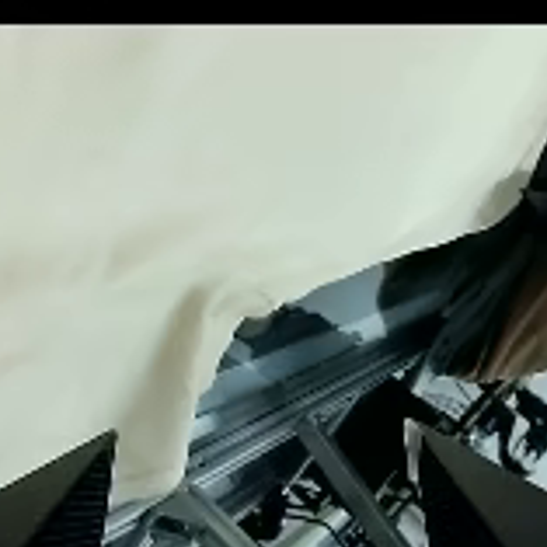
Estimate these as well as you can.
Q1. What depth would a depth sensor at the camera report for the point at <67, 440> in inches?
A1. 15.7 inches.

Q2. I want to know how far the point at <54, 304> is from the point at <339, 350>. Measure in inches.
A2. 16.4 inches.

Q3. in the picture how much farther away the point at <374, 311> is than the point at <186, 315>
Measure in inches.
A3. 12.5 inches.

Q4. which one is more distant the point at <339, 350> or the point at <249, 353>
A4. The point at <339, 350>.

Q5. Does the point at <54, 304> appear closer to the camera than the point at <304, 172> in this picture? Reply YES or NO.
A5. YES.

Q6. what is distance between the point at <304, 172> and the point at <67, 440>
Measure in inches.
A6. 6.8 inches.

